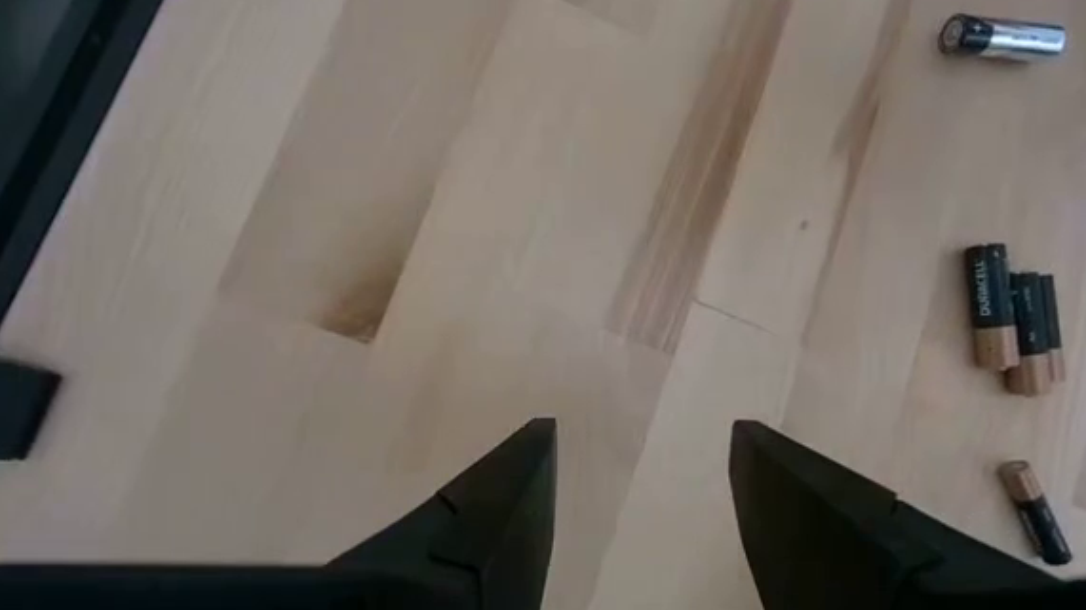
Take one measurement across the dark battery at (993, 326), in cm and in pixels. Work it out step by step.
True size ≈ 4.9 cm
Opposite edges: (984, 246), (998, 371)
Size in the image = √((998 - 984)² + (371 - 246)²) = 126 px
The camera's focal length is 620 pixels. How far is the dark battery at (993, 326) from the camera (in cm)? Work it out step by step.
Depth = focal length · true size / size in the image = 620 · 4.9 / 126 = 24.1 cm
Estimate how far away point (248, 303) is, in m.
0.182
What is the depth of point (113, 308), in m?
0.174
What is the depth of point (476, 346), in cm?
19.8
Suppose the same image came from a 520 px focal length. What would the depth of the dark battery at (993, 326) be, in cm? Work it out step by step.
Depth = focal length · true size / size in the image = 520 · 4.9 / 126 = 20.2 cm
